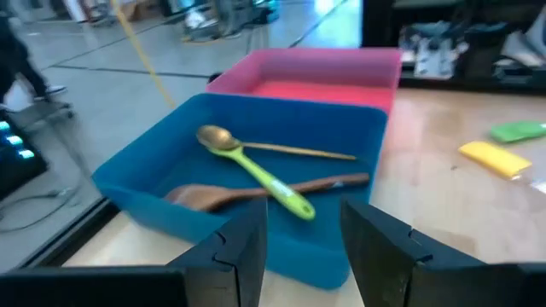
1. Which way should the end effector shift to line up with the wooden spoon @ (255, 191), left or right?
Left
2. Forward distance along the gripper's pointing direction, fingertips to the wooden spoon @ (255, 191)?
~16.4 cm
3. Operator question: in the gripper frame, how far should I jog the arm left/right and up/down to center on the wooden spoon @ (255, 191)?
3.2 cm left; 7.8 cm down
